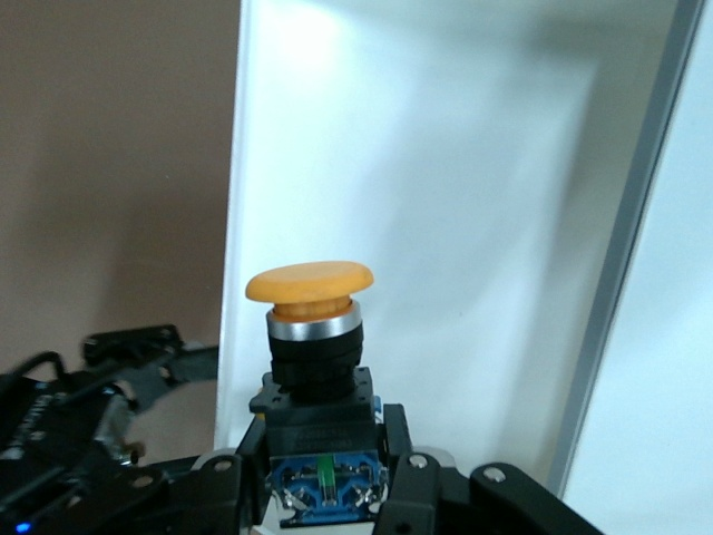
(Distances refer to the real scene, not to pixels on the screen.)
If I drew a straight line from the spot at (645, 201) to the spot at (613, 400), how long would it be? Answer in a sentence.
The Euclidean distance from the spot at (645, 201) to the spot at (613, 400) measures 0.096 m.
Camera-to-spot at (150, 205) range? Answer in a sentence.
The spot at (150, 205) has a depth from the camera of 0.426 m.
How far away does the spot at (354, 503) sit from the point where this was shot? Answer in a sentence.
The distance from the camera to the spot at (354, 503) is 0.130 m.
i need the depth for the spot at (521, 317)
Answer in a sentence.
In this image, the depth of the spot at (521, 317) is roughly 0.237 m.
